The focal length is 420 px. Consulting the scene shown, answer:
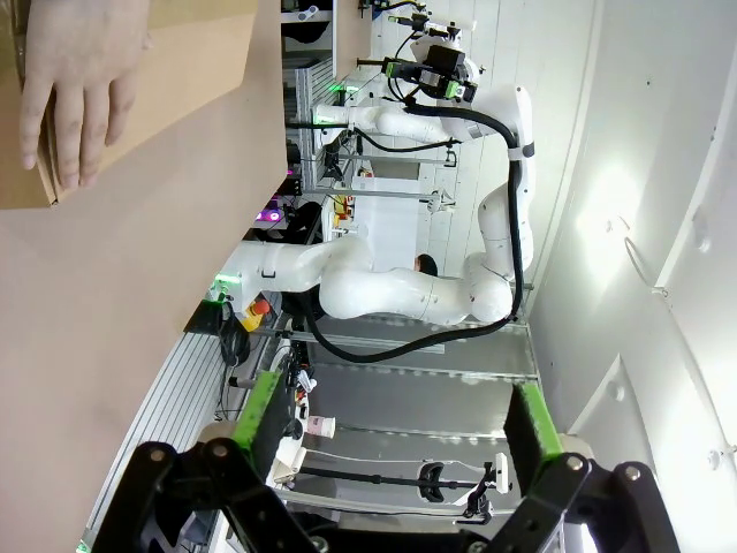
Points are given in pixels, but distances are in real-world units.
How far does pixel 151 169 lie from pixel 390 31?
8.496 ft

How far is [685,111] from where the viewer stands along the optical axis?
61.19 inches

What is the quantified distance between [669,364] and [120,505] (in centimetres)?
226.9

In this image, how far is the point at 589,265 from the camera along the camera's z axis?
2.662 m

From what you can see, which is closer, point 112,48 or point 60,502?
point 112,48

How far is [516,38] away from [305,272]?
256.7cm

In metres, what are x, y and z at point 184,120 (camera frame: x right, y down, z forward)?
(-0.273, -0.240, 0.546)

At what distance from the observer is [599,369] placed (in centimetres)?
238.9

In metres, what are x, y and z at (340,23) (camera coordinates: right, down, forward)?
(-0.115, -1.030, 1.441)

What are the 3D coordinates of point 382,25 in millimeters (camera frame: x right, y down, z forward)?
(93, -1748, 2479)

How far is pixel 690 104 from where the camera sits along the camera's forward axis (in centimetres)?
150.8

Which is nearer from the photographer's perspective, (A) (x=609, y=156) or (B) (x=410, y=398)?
(A) (x=609, y=156)

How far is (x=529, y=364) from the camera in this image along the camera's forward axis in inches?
129.13

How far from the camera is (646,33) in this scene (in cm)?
180.3

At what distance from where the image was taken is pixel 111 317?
0.428 metres

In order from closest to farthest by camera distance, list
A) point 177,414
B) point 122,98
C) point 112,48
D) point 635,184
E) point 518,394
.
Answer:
point 518,394, point 112,48, point 122,98, point 177,414, point 635,184

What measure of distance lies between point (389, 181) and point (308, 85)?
2.062 ft

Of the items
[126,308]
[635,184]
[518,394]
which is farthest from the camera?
[635,184]

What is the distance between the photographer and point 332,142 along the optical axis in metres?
1.864

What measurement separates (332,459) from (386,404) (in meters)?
0.590

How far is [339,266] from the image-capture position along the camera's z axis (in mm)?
927

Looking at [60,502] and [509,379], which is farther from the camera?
[509,379]

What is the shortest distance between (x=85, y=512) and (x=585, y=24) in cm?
346.8
